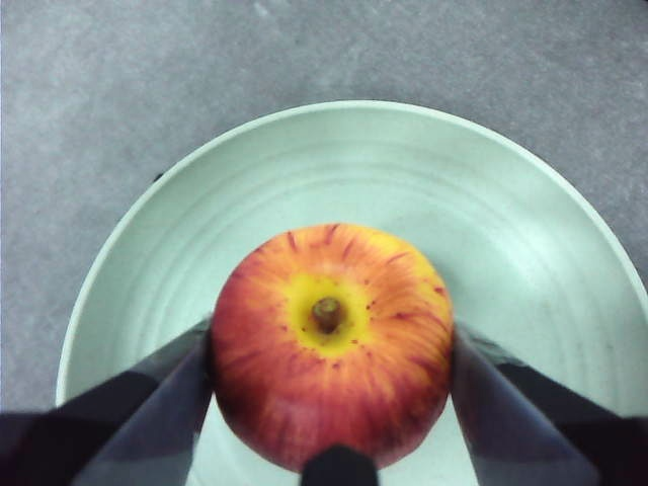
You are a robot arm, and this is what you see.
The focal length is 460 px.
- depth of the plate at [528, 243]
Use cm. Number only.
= 17.2
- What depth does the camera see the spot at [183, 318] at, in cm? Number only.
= 17.8
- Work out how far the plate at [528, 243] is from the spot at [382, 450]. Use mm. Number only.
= 106
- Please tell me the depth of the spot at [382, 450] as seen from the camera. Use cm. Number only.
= 9.8
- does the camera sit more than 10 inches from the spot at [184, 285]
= No.
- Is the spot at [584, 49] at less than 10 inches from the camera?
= Yes.
